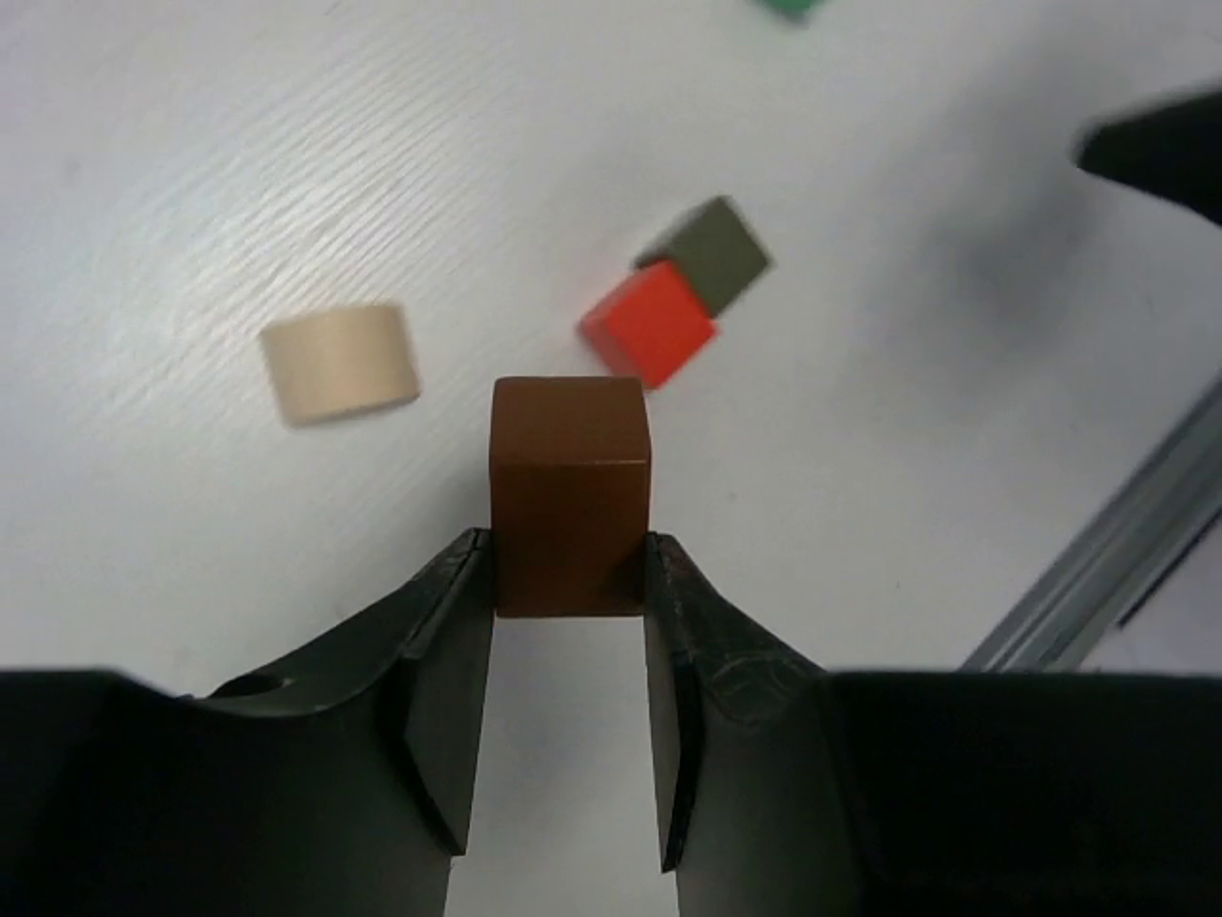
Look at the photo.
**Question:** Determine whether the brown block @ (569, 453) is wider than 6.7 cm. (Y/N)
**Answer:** N

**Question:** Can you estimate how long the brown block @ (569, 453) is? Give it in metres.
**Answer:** around 0.048 m

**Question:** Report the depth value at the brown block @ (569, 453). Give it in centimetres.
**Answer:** around 13.6 cm

